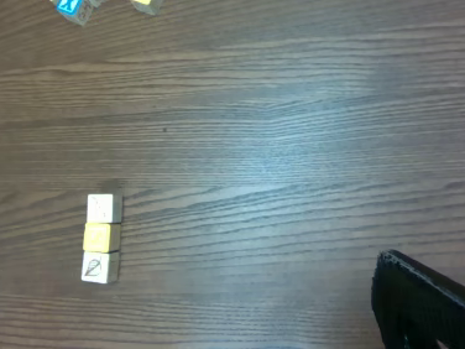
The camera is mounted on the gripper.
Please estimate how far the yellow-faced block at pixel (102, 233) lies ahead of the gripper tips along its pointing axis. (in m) 0.270 metres.
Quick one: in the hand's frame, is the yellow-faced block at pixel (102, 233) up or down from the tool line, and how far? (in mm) Down 213 millimetres.
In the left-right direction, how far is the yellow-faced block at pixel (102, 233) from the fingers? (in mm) Left 82 millimetres.
